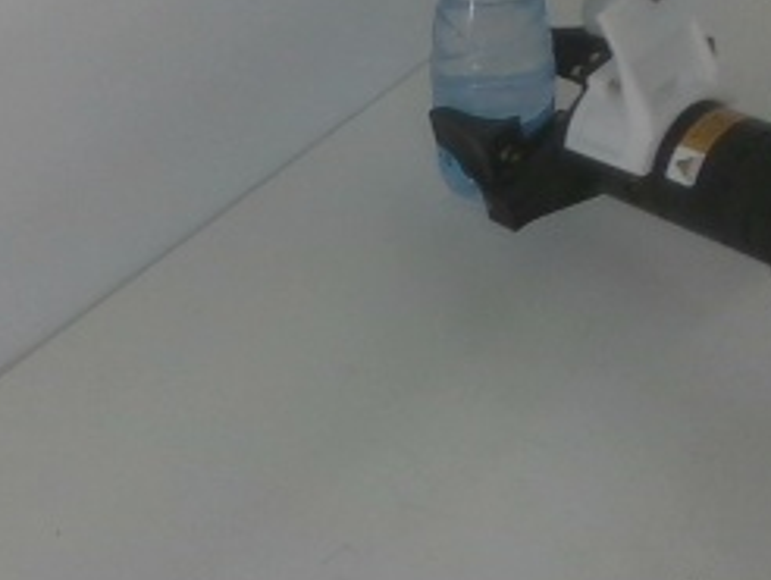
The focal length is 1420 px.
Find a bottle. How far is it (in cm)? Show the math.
Pixel: (493, 32)
Endpoints: (437, 18), (546, 18)
Size in the image = 546 - 437 = 109 px
Physical size ~ 5.3 cm
Distance = focal length * physical size / size in the image = 1420 * 5.3 / 109 = 69.0 cm
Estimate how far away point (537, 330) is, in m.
0.728
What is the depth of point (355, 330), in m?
0.749
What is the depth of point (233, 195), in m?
0.817
